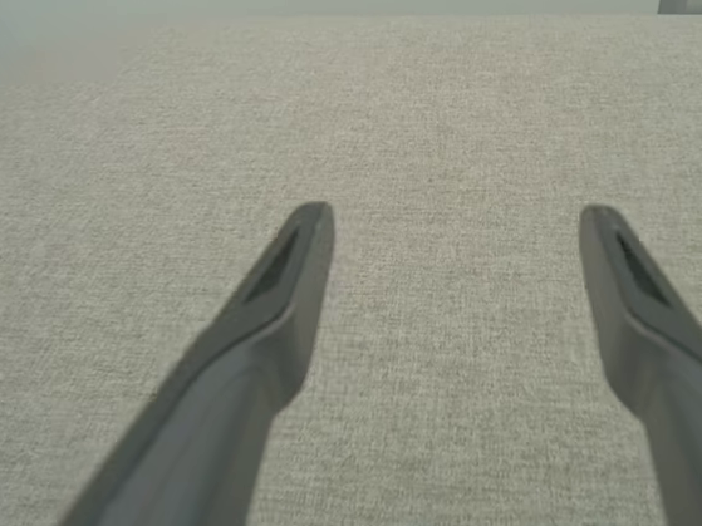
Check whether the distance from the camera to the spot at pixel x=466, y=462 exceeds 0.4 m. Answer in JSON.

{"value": false}

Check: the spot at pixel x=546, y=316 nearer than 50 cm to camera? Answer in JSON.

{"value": true}

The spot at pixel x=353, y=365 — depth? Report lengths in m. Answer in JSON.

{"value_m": 0.204}

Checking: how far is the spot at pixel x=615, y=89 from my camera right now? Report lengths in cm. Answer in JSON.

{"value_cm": 29.2}

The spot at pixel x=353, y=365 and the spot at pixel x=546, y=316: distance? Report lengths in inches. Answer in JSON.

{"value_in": 2.6}

